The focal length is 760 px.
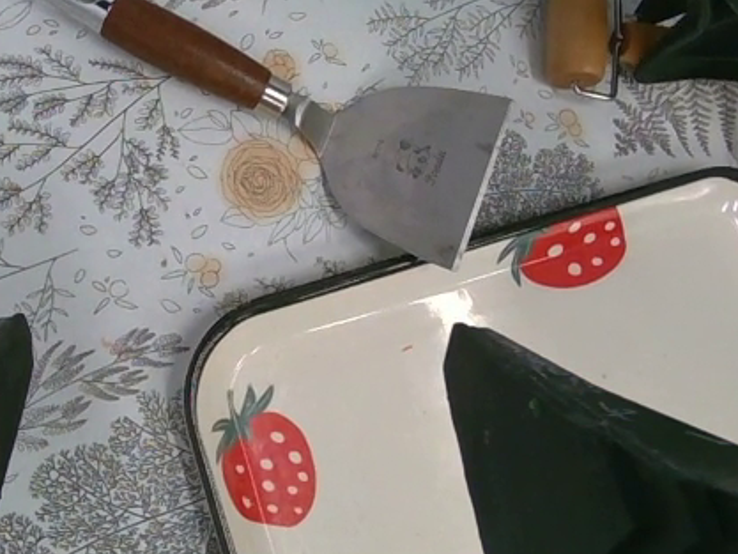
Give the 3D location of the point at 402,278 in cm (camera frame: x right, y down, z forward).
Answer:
(1.4, 0.1, 37.1)

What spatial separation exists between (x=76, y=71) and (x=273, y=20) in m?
0.100

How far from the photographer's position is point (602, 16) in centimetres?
41.6

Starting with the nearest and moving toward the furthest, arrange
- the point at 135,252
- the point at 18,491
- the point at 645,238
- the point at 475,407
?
1. the point at 475,407
2. the point at 18,491
3. the point at 135,252
4. the point at 645,238

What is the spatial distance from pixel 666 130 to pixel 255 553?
0.322 m

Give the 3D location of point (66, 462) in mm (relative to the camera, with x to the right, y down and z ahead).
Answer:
(-127, 78, 306)

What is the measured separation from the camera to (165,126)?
1.112 ft

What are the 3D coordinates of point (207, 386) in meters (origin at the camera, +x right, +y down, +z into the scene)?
(-0.070, 0.047, 0.321)

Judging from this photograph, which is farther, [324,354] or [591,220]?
[591,220]

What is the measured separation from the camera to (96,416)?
0.313 metres

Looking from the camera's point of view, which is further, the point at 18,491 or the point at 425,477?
the point at 425,477

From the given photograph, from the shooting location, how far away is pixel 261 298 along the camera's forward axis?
0.330m

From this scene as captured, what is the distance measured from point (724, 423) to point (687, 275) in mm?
82

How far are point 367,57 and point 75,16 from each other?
5.72 inches

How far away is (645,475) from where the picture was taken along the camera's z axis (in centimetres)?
8.3

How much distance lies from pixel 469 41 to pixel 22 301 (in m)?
0.264

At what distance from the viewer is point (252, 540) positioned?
1.077 feet

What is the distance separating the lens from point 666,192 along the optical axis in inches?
17.37

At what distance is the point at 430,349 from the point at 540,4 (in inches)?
8.05

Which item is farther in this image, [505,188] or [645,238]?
[645,238]

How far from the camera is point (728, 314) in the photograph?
1.492 ft

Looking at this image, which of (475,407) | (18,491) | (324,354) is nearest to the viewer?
(475,407)

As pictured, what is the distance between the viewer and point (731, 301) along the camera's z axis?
18.00 inches
